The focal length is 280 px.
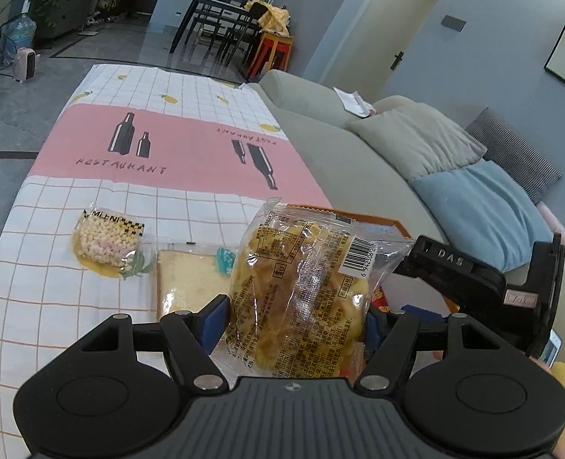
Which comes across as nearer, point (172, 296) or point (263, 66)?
point (172, 296)

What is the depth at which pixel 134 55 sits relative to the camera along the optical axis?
6.933 feet

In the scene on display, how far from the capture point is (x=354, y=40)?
88.18 inches

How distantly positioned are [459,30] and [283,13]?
2041 millimetres

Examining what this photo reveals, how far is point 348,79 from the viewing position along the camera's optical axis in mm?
2548

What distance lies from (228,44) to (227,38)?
0.279 feet

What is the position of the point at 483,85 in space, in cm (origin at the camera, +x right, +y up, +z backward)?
(101.8, 74.7, -103.8)

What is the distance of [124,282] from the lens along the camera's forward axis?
0.29 meters

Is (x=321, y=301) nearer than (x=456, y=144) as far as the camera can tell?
Yes

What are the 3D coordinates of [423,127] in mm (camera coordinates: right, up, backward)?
(570, 421, -1002)

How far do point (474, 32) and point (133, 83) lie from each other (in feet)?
5.57

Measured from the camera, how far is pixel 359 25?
6.976 ft

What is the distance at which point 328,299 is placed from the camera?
12.6 centimetres

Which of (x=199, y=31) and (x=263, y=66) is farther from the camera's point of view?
(x=199, y=31)

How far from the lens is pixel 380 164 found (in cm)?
94.7

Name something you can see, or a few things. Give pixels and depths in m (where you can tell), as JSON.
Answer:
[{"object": "box", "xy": [398, 222], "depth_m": 0.427}, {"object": "sliced-bread packet", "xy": [184, 278], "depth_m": 0.298}, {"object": "clear-wrapped waffle pastry", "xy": [306, 282]}, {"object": "puffed-grain snack pack", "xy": [108, 241], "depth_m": 0.287}, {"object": "table", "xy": [43, 282]}]

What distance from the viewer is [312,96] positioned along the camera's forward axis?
3.646ft

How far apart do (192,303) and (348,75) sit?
287.6cm
